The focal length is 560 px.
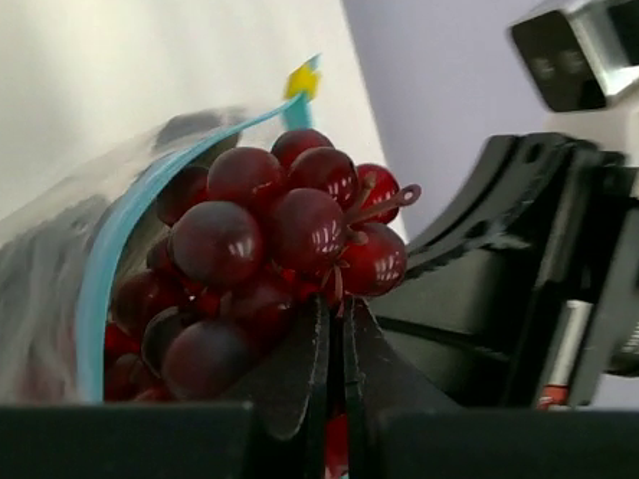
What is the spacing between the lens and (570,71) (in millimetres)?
204

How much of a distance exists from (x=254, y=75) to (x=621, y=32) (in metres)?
0.39

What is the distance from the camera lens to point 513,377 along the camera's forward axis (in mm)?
183

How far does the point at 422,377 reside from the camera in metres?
0.09

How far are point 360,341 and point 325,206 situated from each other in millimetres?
42

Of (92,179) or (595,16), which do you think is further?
(92,179)

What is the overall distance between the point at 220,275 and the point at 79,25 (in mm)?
318

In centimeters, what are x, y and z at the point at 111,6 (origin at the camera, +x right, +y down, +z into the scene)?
(-14.7, -16.5, 40.2)

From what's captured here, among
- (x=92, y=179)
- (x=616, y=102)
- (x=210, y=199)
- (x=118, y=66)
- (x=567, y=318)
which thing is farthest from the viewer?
(x=118, y=66)

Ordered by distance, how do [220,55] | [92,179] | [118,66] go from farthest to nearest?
1. [220,55]
2. [118,66]
3. [92,179]

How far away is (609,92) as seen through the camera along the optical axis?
19.4 centimetres

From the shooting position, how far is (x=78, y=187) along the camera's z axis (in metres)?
0.36

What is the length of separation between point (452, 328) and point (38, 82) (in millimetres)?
295

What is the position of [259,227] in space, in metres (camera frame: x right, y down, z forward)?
(-0.015, -0.003, 0.141)

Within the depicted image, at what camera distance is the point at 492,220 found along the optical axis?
183 mm

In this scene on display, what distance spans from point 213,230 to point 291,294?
2.4 centimetres

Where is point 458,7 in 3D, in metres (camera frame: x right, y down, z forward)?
(0.183, -0.305, 0.727)

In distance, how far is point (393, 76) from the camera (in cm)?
79.4

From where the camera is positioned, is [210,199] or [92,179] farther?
[92,179]

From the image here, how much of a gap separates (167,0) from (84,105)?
0.432 ft

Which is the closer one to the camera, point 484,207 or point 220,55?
point 484,207

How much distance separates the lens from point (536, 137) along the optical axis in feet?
0.64

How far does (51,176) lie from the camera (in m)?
0.34
